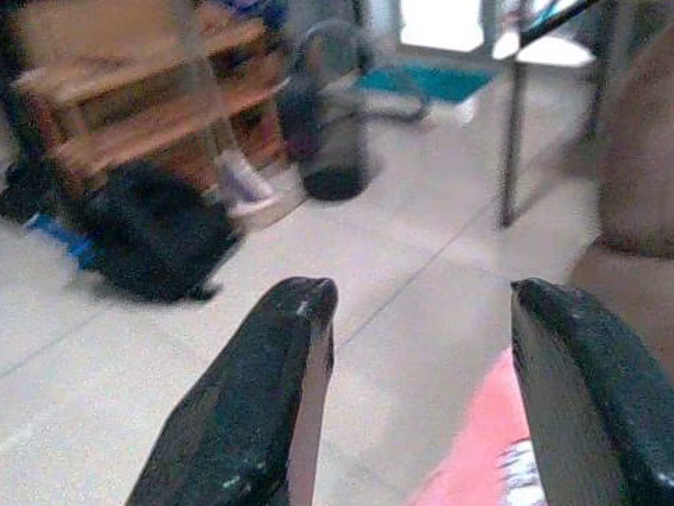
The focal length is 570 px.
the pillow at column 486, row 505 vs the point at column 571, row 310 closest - The point at column 571, row 310.
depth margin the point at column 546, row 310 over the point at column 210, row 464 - 25 mm.
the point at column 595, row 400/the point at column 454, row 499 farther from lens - The point at column 454, row 499.
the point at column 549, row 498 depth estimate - 85 mm.
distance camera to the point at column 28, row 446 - 1073 mm.
